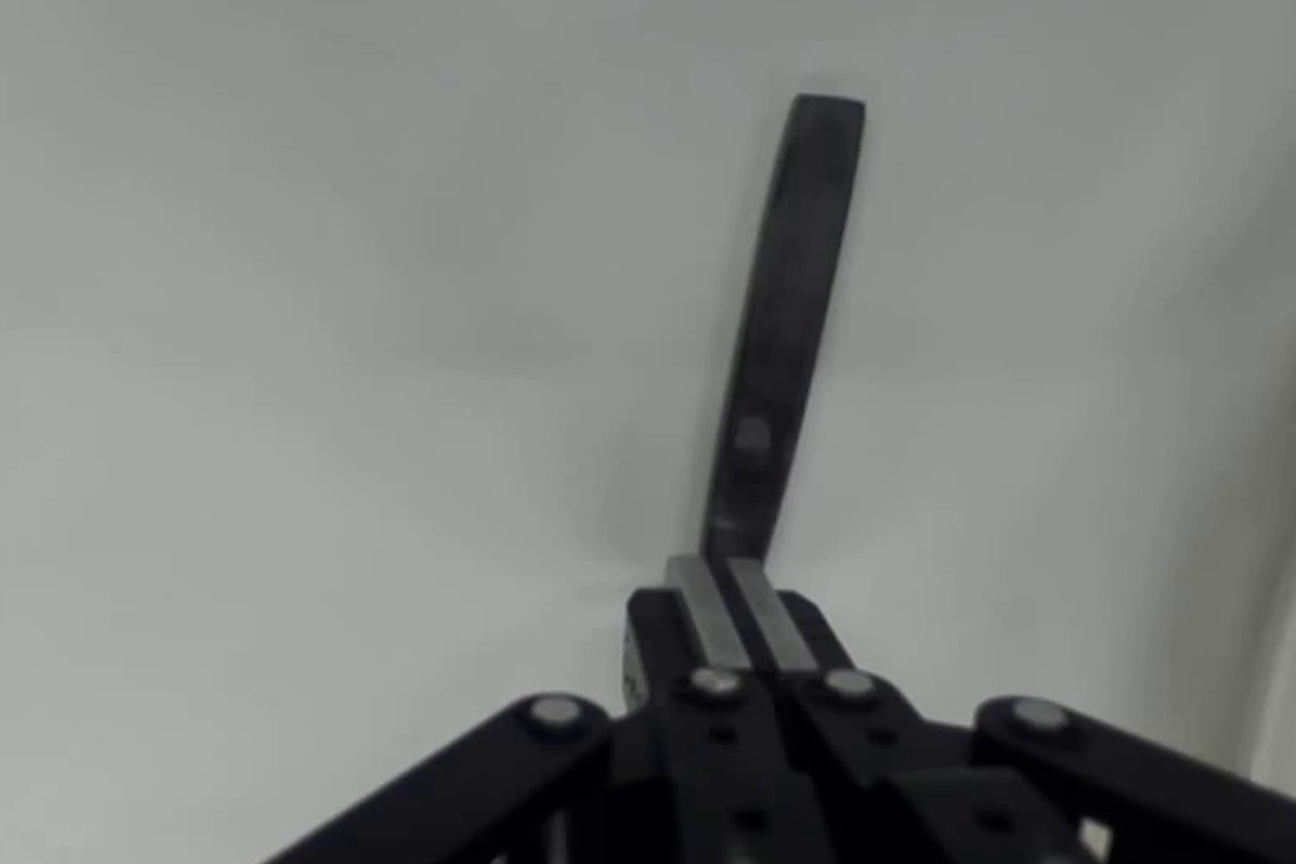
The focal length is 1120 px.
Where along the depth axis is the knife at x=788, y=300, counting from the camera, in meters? Estimated at 0.158m.
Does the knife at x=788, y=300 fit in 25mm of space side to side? yes
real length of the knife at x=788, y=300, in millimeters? close to 66mm
